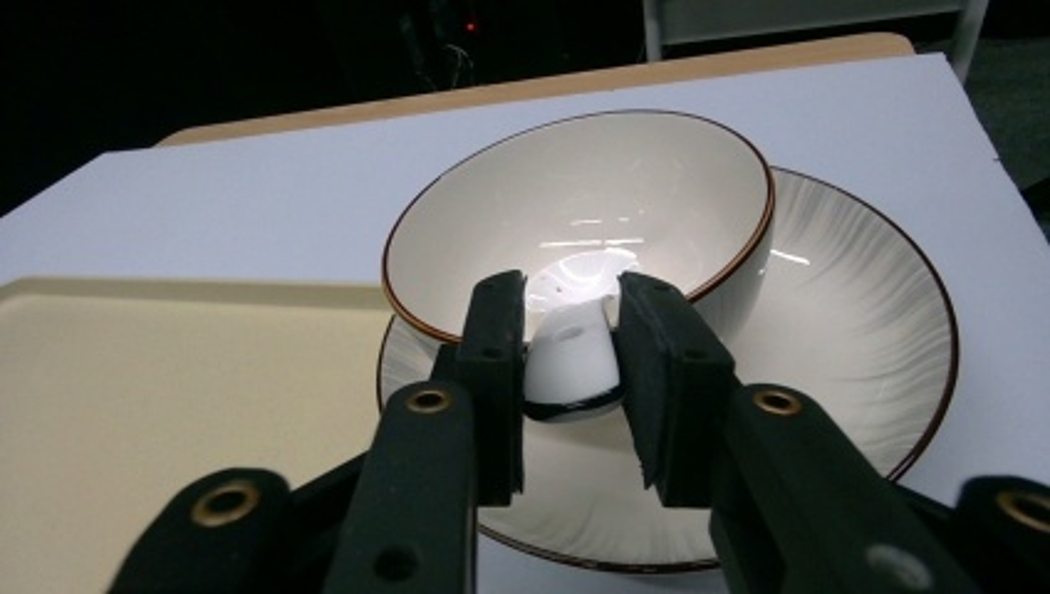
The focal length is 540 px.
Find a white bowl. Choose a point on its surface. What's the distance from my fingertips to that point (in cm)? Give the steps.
Where the fingertips would meet: pixel (566, 328), depth ≈ 11.2 cm
White bowl: pixel (615, 191), depth ≈ 18.7 cm
Ahead = object depth - fingertip depth = 18.7 - 11.2 = 7.5 cm
Right of the fingertips ≈ 2.3 cm
Down from the fingertips ≈ -4.3 cm
Distance = sqrt(ahead^2 + right^2 + down^2) = sqrt(7.5^2 + 2.3^2 + (-4.3)^2) = 8.9 cm
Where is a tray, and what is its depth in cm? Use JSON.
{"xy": [177, 379], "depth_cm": 26.4}
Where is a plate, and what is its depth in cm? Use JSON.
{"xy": [848, 337], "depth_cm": 17.2}
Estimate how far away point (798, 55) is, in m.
0.403
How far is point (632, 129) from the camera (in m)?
0.181
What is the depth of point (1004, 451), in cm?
15.2
